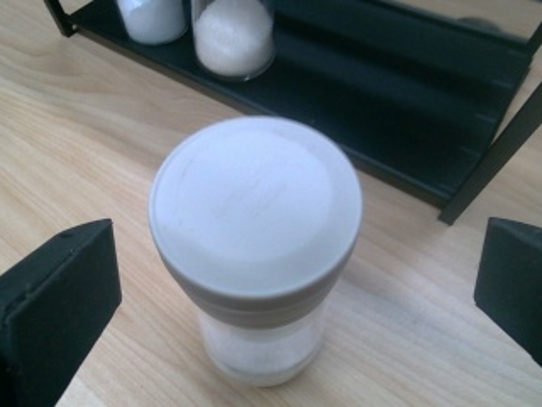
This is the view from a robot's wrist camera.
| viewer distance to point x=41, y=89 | 32 cm. |
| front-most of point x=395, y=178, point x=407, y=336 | Point x=407, y=336. |
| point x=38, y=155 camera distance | 28 cm. |
